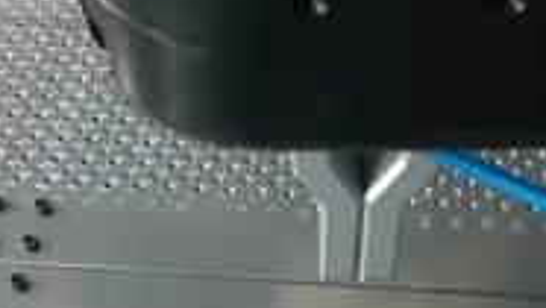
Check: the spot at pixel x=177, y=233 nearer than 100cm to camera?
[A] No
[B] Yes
B

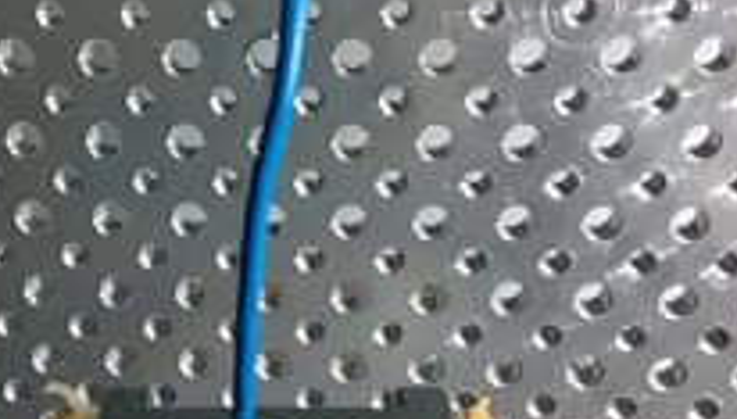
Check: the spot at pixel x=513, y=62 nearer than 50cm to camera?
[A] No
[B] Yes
B

